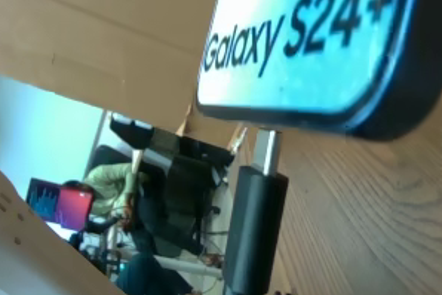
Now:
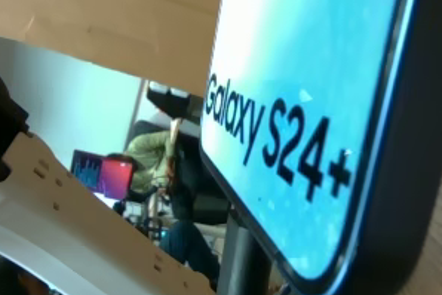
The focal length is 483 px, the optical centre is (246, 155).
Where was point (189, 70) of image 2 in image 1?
[153, 102]
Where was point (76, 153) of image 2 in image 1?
[33, 181]
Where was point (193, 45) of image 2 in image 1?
[160, 78]
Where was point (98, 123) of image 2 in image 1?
[57, 155]
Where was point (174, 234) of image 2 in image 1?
[133, 267]
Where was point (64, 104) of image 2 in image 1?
[22, 130]
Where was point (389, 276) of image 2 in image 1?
on the gripper
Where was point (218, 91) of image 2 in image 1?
moved
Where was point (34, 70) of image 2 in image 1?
out of view
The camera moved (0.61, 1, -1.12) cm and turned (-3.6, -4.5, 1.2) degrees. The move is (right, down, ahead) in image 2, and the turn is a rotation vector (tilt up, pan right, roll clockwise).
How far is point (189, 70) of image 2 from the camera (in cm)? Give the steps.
Match in image 1: (153, 102)
Lens distortion: small
Corrected for the turn = (153, 102) rotated by (3.6, 4.5, -1.2) degrees = (190, 73)
Parallax in y = 73 − 70 = 3 px, too small to triangulate
Depth by eye ≈ 85.4 cm
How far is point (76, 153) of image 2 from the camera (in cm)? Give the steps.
Match in image 1: (33, 181)
Lens distortion: small
Corrected for the turn = (33, 181) rotated by (3.6, 4.5, -1.2) degrees = (77, 154)
Parallax in x = 77 − 76 = 1 px, too small to triangulate
Depth by eye ≈ 278.0 cm
